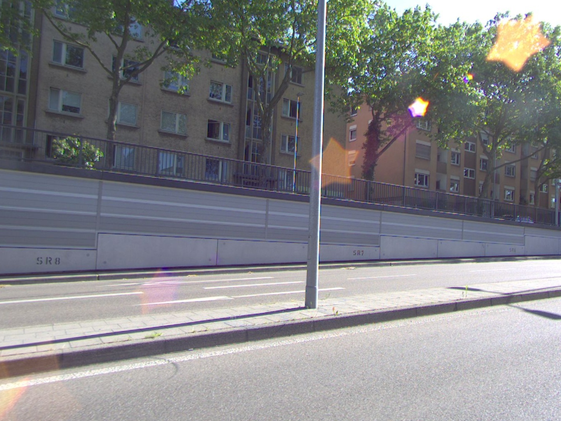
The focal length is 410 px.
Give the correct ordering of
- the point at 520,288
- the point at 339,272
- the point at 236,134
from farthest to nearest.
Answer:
the point at 236,134 → the point at 339,272 → the point at 520,288

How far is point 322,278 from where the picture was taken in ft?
37.9

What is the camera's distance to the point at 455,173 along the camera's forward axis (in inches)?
1729

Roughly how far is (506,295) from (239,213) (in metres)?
9.33

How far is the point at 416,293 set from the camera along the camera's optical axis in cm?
746

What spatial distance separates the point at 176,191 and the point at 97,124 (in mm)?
14694

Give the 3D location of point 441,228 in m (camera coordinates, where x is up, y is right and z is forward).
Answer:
(-0.87, 8.25, 21.28)

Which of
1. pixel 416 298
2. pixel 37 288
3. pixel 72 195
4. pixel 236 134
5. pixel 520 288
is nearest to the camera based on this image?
pixel 416 298

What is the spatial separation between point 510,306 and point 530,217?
885 inches

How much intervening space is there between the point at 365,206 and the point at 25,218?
13150 mm

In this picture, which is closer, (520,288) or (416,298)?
(416,298)

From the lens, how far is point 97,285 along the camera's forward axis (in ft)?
33.0

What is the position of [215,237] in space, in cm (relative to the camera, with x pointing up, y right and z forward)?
(-92, -233, 1448)

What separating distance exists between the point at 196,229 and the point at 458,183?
3711cm

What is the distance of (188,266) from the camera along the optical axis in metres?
13.8

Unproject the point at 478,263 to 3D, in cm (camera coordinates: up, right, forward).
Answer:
(-222, 868, 1829)

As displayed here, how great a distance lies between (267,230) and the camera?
15.7 m

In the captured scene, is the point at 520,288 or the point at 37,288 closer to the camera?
the point at 520,288

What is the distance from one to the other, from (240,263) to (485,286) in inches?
336

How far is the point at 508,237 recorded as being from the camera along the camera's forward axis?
969 inches

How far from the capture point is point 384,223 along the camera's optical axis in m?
19.1

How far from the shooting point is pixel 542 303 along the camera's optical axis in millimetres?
7583

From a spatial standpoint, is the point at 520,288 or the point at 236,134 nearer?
the point at 520,288
